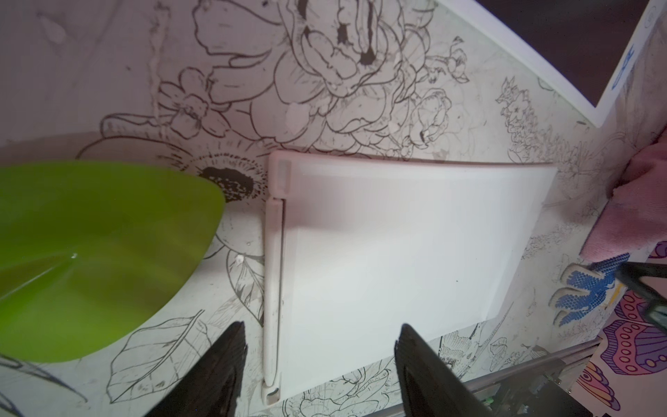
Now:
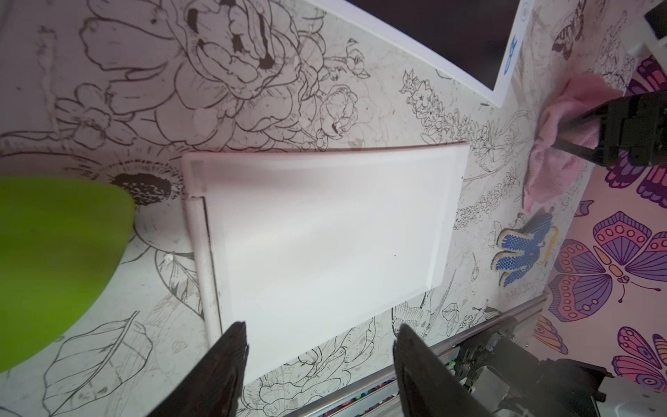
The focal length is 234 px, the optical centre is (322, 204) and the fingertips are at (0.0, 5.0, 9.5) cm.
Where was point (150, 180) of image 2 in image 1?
[235, 177]
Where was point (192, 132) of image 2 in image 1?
[283, 128]
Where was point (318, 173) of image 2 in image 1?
[399, 184]
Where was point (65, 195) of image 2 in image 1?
[161, 186]
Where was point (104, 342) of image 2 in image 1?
[169, 337]
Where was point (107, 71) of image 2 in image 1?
[213, 55]
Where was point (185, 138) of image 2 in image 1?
[275, 135]
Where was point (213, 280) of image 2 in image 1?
[279, 287]
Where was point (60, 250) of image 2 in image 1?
[147, 242]
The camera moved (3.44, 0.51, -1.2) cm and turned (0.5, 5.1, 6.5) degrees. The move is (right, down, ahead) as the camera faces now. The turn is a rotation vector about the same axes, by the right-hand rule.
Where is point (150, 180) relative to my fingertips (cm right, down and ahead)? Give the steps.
Match in image 1: (235, 177)
Lens distortion: small
Corrected for the turn = (235, 177) rotated by (-0.5, -5.1, -6.5) degrees = (208, 190)
Shift in x = 208 - 150 = 58 px
Pixels from centre = 208 - 322 = -114 px
Depth = (focal length × move right - pixels from centre × move ahead) / shift = (234 × 3.44 - (-114) × (-1.2)) / 58 = (804.96 - 136.8) / 58 = 668.16 / 58 = 11.5 cm
Right of the camera = (x - centre x) × depth / focal length = (150 - 322) × 11.5 / 234 = -8.5 cm
Down from the camera = (y - centre y) × depth / focal length = (180 - 204) × 11.5 / 234 = -1.2 cm
From the fingertips = (right, down, depth) - fingertips = (-8.5, -1.2, 11.5) - (0.0, 5.0, 9.5) = (-8.5, -6.2, 2.0) cm
Would closing now pinch that exact spot? no
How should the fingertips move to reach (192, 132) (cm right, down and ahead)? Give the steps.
Match in image 1: (283, 128)
Lens distortion: small
Corrected for the turn = (283, 128) rotated by (-0.5, -5.1, -6.5) degrees = (253, 135)
Shift in x = 253 - 192 = 61 px
Pixels from centre = 253 - 322 = -69 px
Depth = (focal length × move right - pixels from centre × move ahead) / shift = (234 × 3.44 - (-69) × (-1.2)) / 61 = (804.96 - 82.8) / 61 = 722.16 / 61 = 11.8 cm
Right of the camera ≈ -6.5 cm
Down from the camera ≈ -3.4 cm
From the fingertips = (right, down, depth) - fingertips = (-6.5, -3.4, 11.8) - (0.0, 5.0, 9.5) = (-6.5, -8.4, 2.3) cm
Would closing now pinch that exact spot? no
